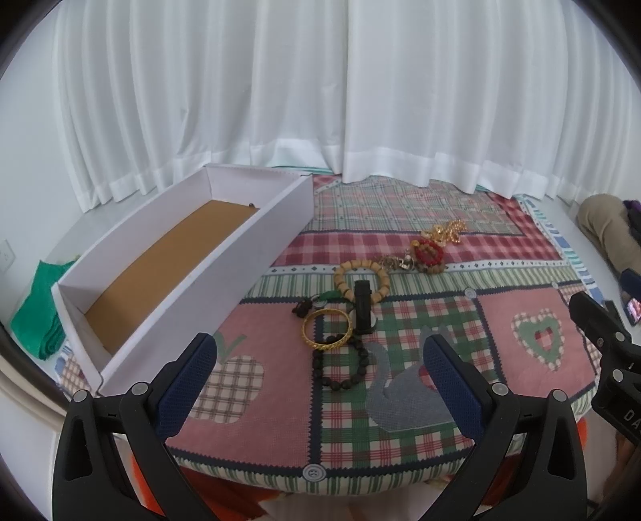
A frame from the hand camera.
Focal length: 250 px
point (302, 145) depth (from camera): 66.3 centimetres.
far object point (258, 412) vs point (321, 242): Point (321, 242).
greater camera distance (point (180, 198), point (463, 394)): Point (180, 198).
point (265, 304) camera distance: 34.9 centimetres.
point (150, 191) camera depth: 72.1 centimetres.
